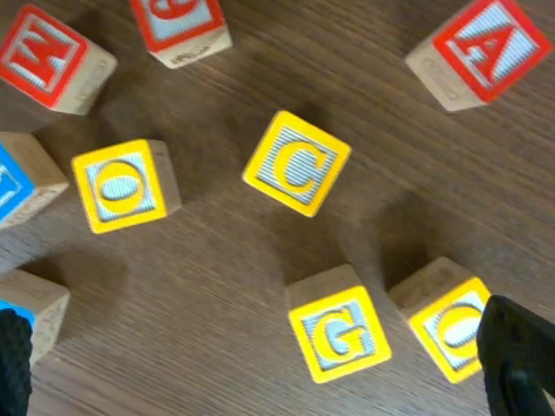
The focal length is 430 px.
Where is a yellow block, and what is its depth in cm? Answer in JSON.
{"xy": [125, 171], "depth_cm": 15.9}
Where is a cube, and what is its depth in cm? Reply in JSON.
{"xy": [1, 179], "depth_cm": 16.2}
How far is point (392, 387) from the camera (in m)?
0.189
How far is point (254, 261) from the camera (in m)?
0.189
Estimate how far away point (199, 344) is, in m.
0.194
